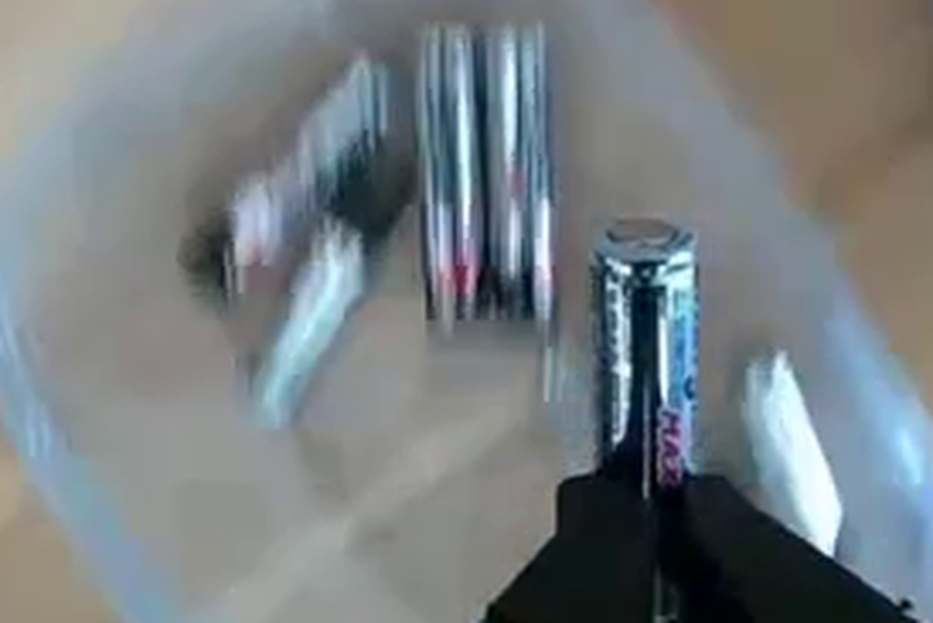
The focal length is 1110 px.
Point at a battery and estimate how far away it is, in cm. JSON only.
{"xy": [451, 175], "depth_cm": 16.8}
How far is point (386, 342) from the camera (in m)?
0.180
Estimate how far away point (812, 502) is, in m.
0.183
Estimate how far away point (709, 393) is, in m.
0.180
